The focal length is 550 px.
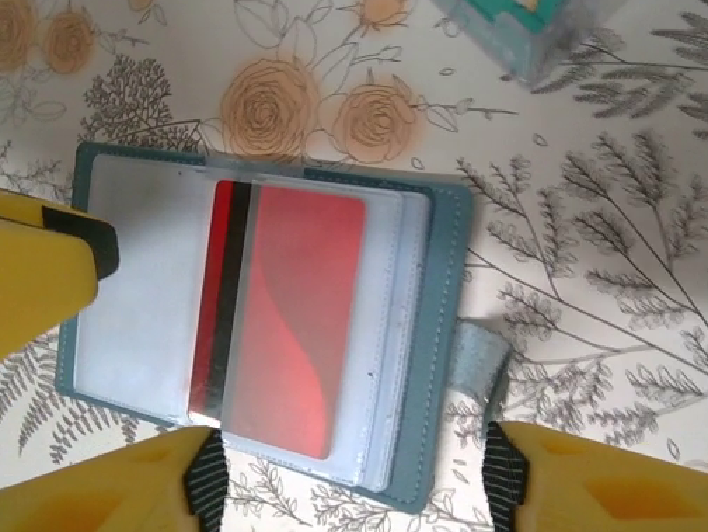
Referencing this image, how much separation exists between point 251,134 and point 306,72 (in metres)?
0.030

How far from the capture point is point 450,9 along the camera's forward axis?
0.165 meters

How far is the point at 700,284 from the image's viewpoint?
0.147m

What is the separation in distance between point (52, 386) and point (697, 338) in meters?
0.246

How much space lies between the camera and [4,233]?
0.353ft

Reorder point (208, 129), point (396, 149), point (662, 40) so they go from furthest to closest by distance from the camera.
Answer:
point (208, 129)
point (396, 149)
point (662, 40)

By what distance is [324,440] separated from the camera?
7.04 inches

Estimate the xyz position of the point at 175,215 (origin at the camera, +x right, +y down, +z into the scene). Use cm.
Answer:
(-6.4, -1.8, 19.6)

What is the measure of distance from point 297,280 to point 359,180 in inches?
1.49

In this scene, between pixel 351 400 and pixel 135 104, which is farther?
pixel 135 104

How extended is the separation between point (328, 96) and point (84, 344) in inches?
5.45

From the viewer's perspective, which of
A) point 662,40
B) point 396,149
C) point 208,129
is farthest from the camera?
point 208,129

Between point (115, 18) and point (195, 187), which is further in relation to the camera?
point (115, 18)

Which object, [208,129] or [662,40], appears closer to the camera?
[662,40]

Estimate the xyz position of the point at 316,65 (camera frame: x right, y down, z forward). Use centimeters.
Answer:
(-1.3, -6.9, 18.5)

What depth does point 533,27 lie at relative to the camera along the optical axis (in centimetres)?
13.7

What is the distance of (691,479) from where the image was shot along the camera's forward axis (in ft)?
0.229

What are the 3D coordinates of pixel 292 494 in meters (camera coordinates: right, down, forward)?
(-0.022, 0.081, 0.198)

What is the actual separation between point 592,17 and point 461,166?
0.055 m

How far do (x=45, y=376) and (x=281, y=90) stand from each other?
0.166 m

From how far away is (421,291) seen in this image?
0.165 meters

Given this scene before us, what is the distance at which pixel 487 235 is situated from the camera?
16.7cm

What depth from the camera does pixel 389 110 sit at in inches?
6.95
